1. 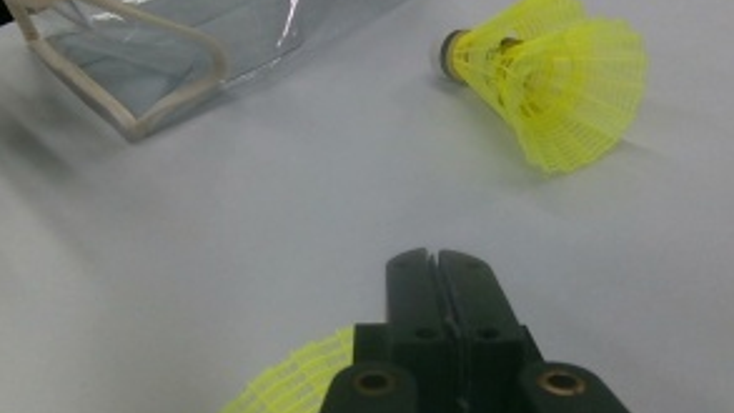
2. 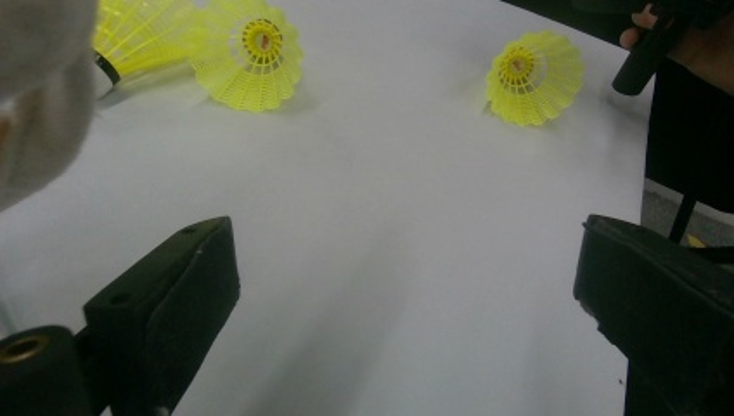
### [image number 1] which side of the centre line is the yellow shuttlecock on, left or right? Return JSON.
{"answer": "right"}

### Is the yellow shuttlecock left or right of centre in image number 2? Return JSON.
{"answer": "right"}

